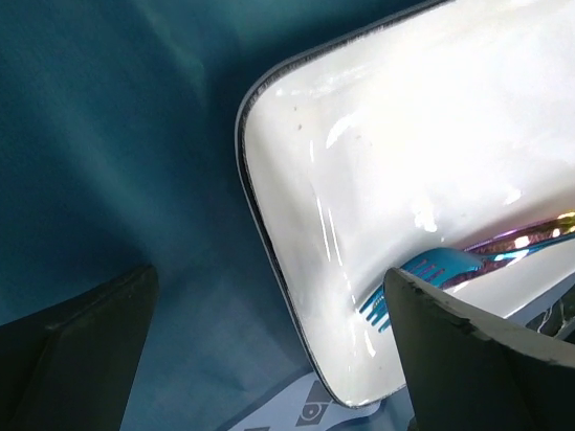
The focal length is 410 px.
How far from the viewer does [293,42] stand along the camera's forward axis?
14.6 cm

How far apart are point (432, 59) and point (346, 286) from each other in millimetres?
94

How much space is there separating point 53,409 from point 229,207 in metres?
0.090

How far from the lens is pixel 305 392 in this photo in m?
0.208

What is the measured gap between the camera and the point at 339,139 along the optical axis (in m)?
0.146

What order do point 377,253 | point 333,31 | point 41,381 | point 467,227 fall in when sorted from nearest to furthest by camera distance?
point 41,381, point 333,31, point 377,253, point 467,227

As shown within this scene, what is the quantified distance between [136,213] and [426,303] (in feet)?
0.324

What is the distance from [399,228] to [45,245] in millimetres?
139

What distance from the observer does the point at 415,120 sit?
6.43 inches

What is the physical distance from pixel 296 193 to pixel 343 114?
31mm

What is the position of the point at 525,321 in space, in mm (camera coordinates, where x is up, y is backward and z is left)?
(-72, -277, -160)

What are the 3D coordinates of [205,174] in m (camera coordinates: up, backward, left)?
(0.015, -0.147, 0.030)

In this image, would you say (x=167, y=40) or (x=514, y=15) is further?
(x=514, y=15)

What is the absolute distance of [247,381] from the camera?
0.620ft

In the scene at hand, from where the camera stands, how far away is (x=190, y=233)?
152 millimetres

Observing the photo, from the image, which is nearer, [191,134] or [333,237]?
[191,134]

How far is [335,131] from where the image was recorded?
0.143 meters

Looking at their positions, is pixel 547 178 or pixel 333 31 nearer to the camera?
pixel 333 31

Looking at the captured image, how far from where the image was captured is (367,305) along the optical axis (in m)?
0.185

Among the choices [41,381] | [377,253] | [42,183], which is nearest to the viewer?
[41,381]

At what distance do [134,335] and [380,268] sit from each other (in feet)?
0.353

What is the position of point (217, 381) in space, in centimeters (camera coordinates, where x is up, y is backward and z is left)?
(-7.5, -18.1, 3.2)

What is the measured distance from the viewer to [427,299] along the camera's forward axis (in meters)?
0.114
